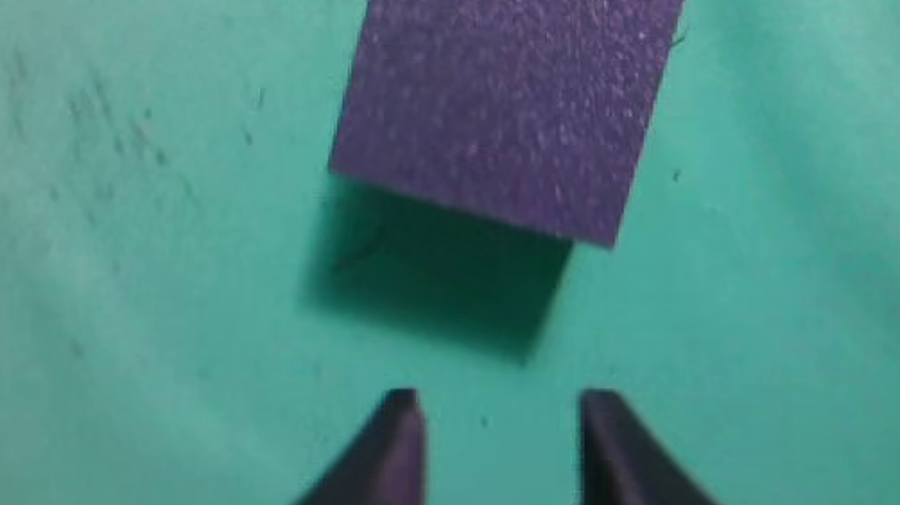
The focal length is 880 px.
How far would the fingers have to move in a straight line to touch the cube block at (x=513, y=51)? Around 6.6 centimetres.
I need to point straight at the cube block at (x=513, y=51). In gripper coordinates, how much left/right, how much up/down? 0.5 centimetres to the right, 3.1 centimetres up.
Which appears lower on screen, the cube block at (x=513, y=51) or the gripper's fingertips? The gripper's fingertips.
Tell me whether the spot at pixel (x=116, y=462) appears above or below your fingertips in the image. Below.
